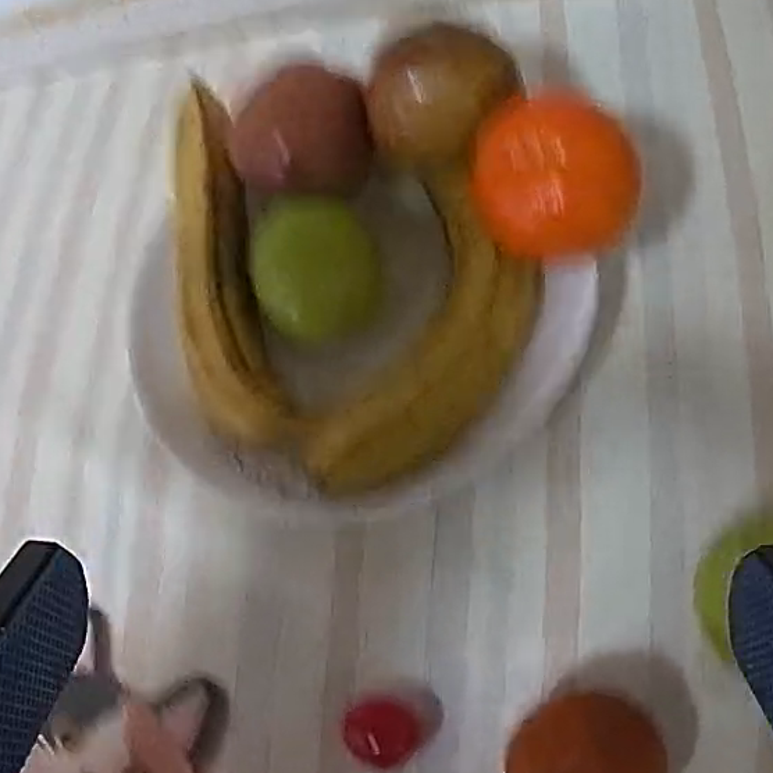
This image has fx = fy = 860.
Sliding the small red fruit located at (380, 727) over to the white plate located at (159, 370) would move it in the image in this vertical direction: up.
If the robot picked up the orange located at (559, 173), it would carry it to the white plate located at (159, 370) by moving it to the left in the frame.
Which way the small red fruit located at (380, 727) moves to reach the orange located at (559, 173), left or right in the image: right.
